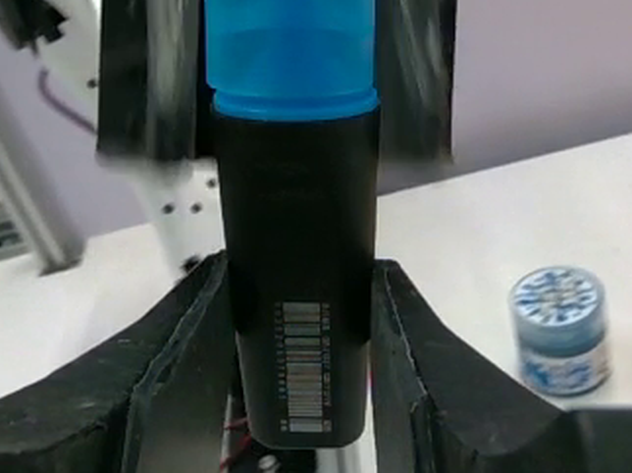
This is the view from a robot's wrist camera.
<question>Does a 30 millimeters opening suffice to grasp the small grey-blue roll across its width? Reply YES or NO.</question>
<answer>NO.</answer>
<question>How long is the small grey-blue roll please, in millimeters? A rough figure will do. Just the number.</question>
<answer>93</answer>
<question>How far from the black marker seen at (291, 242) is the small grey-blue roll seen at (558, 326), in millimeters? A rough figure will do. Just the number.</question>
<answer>434</answer>
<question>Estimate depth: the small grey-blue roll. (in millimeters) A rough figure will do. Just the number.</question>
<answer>521</answer>
